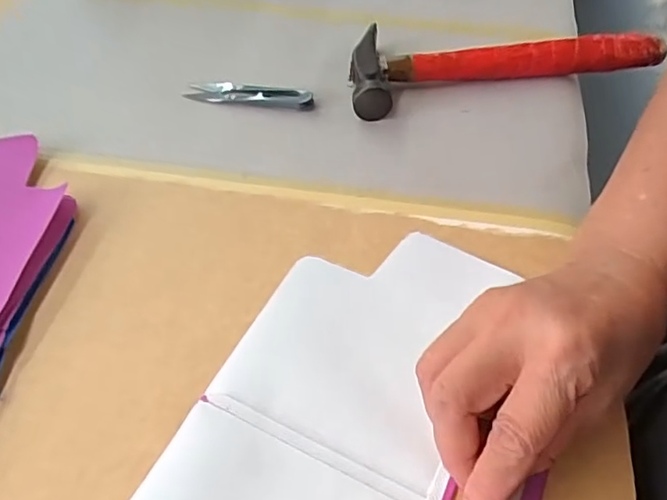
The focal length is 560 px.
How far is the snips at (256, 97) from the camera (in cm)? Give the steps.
Endpoints: (183, 93), (314, 102)
Real span ≈ 10.3 cm
Span in the image = sqrt((314 - 183)^2 + (102 - 93)^2) = 131 px
Depth = focal length * real span / span in the image = 560 * 10.3 / 131 = 44.0 cm
